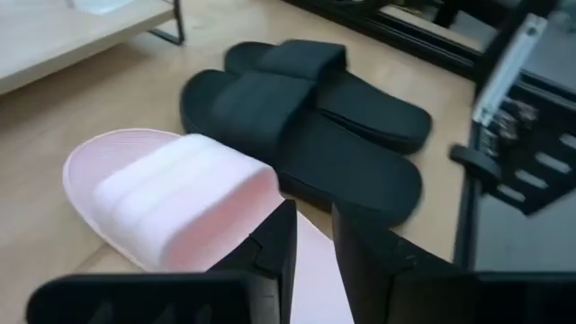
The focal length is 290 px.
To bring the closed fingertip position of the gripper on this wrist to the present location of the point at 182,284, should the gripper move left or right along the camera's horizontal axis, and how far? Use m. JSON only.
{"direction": "left", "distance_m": 0.023}

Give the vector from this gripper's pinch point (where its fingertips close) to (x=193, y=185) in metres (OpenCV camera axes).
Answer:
(-0.068, -0.006, 0.064)

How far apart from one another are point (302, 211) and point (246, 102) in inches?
3.99

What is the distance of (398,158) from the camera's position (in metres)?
0.268

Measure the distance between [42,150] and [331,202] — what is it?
241 mm

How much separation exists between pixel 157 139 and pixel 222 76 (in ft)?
0.350

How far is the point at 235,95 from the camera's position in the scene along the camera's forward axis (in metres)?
0.240

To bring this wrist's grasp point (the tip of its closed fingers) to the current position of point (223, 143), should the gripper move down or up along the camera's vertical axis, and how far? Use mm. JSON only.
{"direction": "up", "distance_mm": 36}

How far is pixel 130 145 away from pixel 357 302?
0.673ft

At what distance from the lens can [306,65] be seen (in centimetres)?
29.6

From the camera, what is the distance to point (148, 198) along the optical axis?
163 millimetres

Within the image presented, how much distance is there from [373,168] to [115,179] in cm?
19.4

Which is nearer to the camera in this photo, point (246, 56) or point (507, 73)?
point (246, 56)

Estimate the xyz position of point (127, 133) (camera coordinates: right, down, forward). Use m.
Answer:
(-0.127, -0.024, 0.225)

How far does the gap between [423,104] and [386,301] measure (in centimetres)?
37.4

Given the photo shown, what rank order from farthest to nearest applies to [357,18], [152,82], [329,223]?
[357,18] → [152,82] → [329,223]

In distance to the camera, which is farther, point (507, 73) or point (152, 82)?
point (507, 73)

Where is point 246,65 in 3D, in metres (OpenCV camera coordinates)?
(-0.049, -0.110, 0.321)

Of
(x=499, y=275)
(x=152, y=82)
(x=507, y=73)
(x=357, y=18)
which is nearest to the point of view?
(x=499, y=275)

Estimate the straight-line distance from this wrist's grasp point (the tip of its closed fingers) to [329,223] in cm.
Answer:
13.6

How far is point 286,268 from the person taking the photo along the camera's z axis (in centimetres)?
6.8

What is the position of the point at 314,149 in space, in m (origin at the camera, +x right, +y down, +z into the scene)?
(0.021, -0.013, 0.254)

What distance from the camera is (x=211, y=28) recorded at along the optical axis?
417mm

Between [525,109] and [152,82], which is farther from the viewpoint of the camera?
[525,109]

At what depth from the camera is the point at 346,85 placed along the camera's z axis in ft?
1.083

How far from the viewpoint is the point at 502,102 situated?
1.475 ft

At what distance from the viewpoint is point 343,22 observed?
19.32 inches
